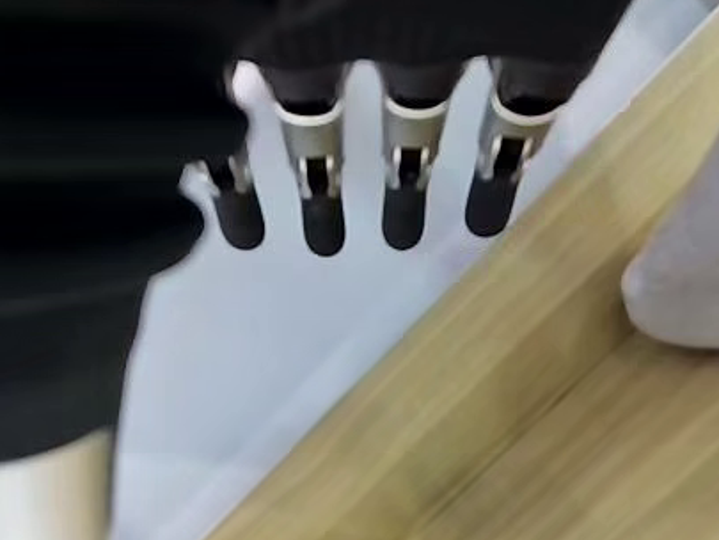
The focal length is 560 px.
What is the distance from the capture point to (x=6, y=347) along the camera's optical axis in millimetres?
57

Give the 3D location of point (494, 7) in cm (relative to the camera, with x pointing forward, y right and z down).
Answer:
(7.0, 1.6, -3.1)

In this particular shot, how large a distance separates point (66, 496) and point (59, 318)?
26 millimetres

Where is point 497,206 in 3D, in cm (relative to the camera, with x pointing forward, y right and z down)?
(15.1, 3.7, -1.6)

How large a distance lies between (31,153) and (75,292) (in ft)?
0.05

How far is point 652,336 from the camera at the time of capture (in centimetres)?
20.8

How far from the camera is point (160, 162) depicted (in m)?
0.06

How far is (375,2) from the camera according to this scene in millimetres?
66

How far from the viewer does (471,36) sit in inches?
2.93

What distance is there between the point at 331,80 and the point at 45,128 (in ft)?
0.26

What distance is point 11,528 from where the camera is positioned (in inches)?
2.61

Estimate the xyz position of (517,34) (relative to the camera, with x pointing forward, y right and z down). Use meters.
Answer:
(0.075, 0.020, -0.030)

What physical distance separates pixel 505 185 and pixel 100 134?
0.11 meters

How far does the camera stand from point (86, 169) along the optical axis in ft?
0.18

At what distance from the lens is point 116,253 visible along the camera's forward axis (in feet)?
0.19

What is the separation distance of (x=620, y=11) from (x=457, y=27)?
22 millimetres

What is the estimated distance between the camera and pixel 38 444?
6.3 cm

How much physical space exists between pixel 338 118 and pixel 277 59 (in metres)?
0.07
